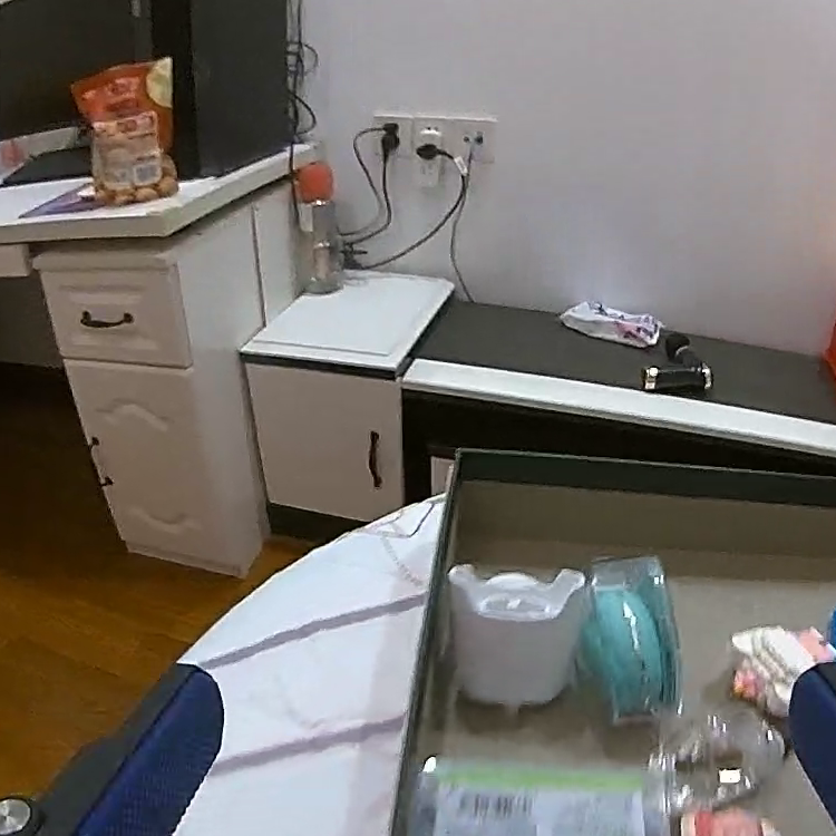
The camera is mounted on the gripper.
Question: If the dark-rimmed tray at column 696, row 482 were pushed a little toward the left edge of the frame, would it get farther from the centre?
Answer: No

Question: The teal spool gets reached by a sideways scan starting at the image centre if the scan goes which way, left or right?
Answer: Right

